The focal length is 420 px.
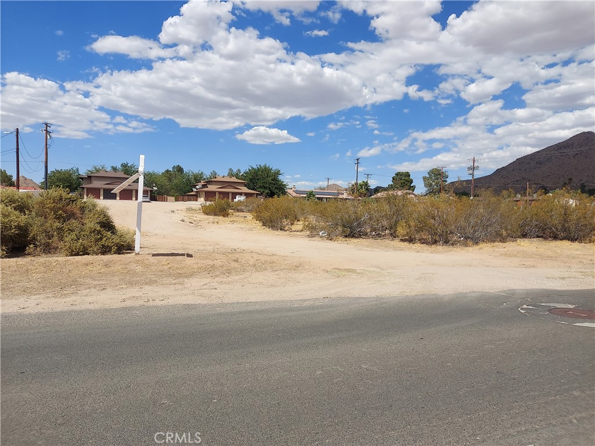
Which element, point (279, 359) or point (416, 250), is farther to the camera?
point (416, 250)

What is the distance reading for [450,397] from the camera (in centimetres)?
420

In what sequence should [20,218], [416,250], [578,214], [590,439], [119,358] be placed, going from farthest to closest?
[578,214]
[416,250]
[20,218]
[119,358]
[590,439]

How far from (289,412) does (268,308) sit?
3878mm

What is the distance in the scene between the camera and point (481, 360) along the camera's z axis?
17.3 ft

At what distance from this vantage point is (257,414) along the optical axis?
3775 mm

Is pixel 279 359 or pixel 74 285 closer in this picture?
pixel 279 359

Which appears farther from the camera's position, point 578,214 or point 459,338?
point 578,214

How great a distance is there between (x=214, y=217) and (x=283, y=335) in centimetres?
3362

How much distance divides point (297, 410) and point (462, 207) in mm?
17955

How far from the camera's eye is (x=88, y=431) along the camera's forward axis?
3.47 meters

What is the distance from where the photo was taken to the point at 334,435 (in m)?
3.49

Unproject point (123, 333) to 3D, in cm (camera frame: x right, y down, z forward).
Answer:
(-247, 157, 599)

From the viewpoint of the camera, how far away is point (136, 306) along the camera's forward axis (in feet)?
24.8

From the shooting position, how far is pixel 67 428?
3.50 meters

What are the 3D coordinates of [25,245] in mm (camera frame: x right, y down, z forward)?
(-7907, 651, 12266)

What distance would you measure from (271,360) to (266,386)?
2.30 feet

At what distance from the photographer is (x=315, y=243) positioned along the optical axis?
19766 mm

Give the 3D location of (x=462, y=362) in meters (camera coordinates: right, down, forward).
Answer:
(2.03, 1.71, 5.16)

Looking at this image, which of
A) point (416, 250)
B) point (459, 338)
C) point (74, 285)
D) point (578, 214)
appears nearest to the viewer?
point (459, 338)

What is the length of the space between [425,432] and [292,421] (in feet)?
3.73

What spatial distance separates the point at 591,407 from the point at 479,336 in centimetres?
212

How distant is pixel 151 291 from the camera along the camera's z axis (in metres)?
8.84
